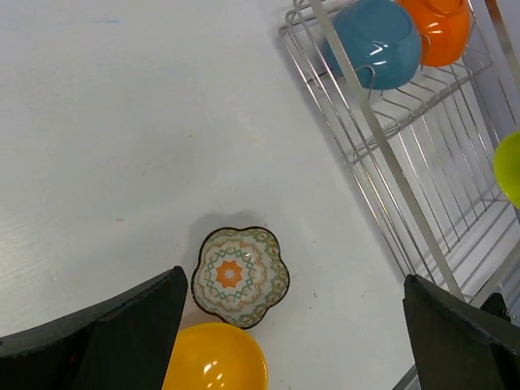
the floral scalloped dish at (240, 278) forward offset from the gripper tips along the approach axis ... 132 millimeters
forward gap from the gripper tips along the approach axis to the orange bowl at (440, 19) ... 410 millimeters
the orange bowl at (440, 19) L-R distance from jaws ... Right 159 millimeters
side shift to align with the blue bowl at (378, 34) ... Right 75 millimeters
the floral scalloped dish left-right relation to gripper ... Left
